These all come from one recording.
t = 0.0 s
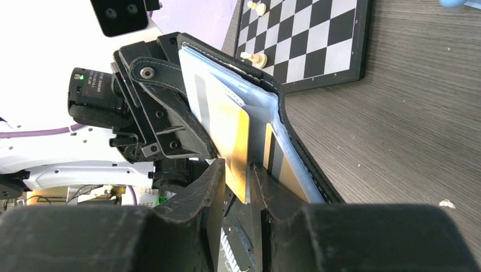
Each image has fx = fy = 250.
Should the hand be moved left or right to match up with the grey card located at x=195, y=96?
left

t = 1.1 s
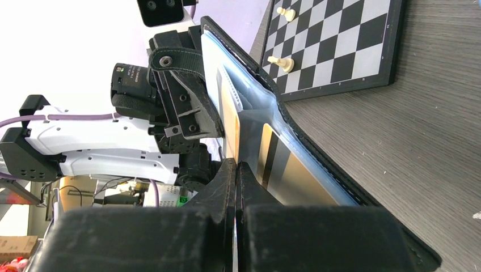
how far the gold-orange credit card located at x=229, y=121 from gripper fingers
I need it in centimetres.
2.6 cm

